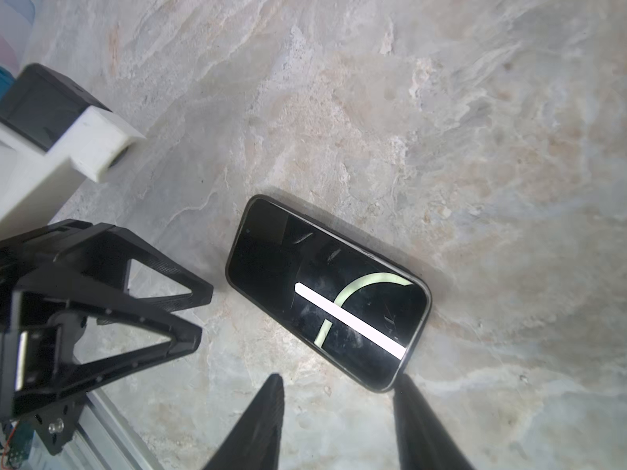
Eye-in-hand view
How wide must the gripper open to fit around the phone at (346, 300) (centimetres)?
About 8cm.

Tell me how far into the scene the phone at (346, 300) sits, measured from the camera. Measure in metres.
About 0.18m.

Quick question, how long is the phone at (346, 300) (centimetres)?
About 15cm.

